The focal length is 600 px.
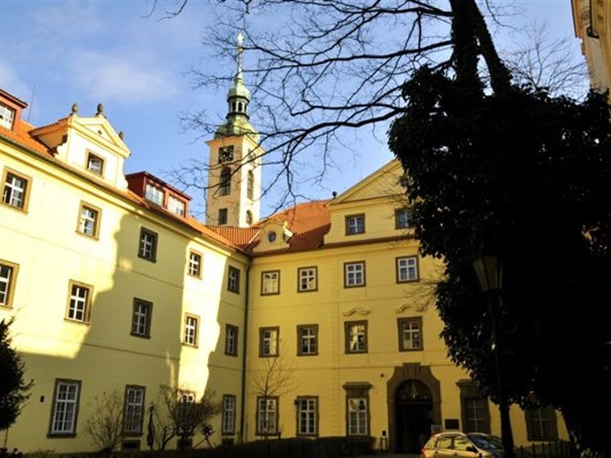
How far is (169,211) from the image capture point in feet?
93.2

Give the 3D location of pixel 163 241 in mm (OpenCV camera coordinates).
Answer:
(-6282, 547, 26335)

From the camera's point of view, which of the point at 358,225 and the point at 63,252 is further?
the point at 358,225

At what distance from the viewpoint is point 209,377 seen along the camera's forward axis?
28328mm

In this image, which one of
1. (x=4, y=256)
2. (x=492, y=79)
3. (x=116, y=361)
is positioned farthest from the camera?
(x=116, y=361)

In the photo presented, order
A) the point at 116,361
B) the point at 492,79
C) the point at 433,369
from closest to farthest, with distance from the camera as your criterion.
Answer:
1. the point at 492,79
2. the point at 116,361
3. the point at 433,369

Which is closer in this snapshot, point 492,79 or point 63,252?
point 492,79

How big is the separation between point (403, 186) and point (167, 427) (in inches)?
631

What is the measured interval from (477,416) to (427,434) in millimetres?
2884

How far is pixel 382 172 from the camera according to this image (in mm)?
30704

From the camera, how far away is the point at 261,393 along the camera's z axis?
98.6 ft

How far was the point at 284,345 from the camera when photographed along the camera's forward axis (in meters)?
30.5

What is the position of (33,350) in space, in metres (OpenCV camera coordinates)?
(-8.85, 3.96, 19.31)

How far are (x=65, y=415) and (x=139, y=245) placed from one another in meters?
7.43

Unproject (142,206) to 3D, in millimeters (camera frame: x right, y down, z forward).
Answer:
(-6812, -948, 24963)

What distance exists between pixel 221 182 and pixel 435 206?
4.08m

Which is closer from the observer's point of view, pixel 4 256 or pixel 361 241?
pixel 4 256

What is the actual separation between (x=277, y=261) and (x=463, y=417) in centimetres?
1214

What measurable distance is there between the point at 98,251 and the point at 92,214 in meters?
1.47

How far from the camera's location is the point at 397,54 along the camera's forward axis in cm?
1273

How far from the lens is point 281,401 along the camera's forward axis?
97.2ft

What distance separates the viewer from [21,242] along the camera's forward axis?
19469 millimetres

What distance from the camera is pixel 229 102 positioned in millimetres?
46442
